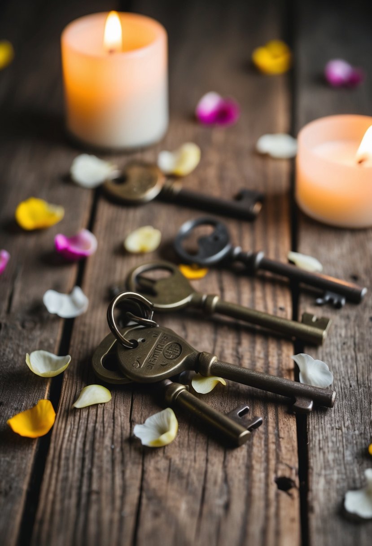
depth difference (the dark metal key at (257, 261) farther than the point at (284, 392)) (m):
0.053
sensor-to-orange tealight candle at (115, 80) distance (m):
0.418
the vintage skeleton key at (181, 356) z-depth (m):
0.317
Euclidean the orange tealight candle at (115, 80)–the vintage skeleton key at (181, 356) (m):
0.158
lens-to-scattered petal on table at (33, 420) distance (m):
0.314
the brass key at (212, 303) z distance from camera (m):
0.343
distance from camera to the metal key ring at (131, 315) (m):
0.325
